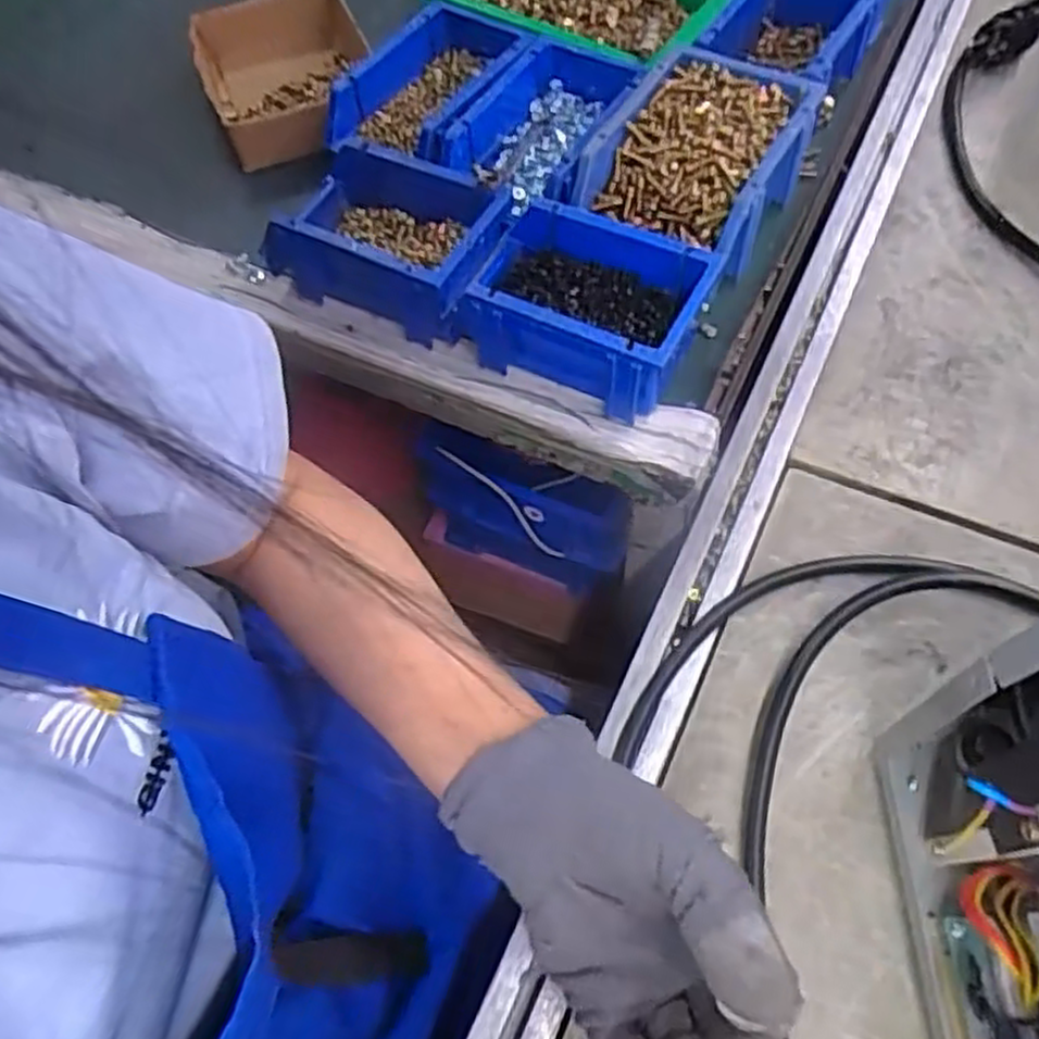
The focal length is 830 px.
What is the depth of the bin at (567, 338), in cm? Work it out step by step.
Edge pixels: (484, 264), (687, 345)
Actual size ≈ 14.6 cm
Size in pixels = √((687 - 484)² + (345 - 264)²) = 219 px
Depth = focal length · actual size / size in pixels = 830 · 14.6 / 219 = 55.3 cm
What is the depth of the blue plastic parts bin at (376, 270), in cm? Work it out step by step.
Edge pixels: (268, 222), (460, 298)
Actual size ≈ 14.7 cm
Size in pixels = √((460 - 268)² + (298 - 222)²) = 206 px
Depth = focal length · actual size / size in pixels = 830 · 14.7 / 206 = 59.2 cm
